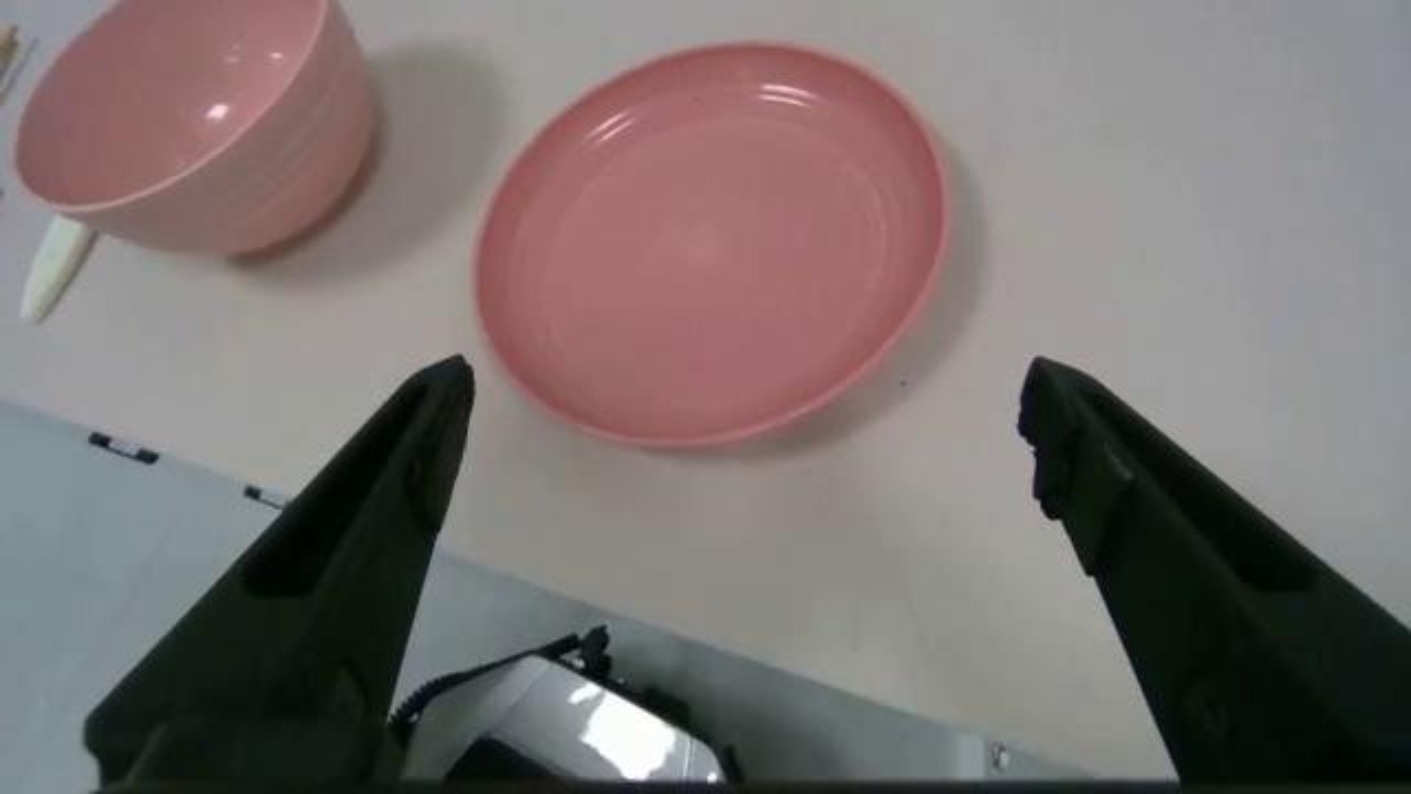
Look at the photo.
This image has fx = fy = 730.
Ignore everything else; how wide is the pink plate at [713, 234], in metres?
From the image, the width of the pink plate at [713, 234] is estimated at 0.163 m.
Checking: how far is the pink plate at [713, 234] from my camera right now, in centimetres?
Along the camera's viewing axis, the pink plate at [713, 234] is 26.9 cm out.
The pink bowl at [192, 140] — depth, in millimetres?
Seen from the camera, the pink bowl at [192, 140] lies at a depth of 342 mm.
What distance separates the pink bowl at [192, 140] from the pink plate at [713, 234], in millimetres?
The pink bowl at [192, 140] and the pink plate at [713, 234] are 263 mm apart.
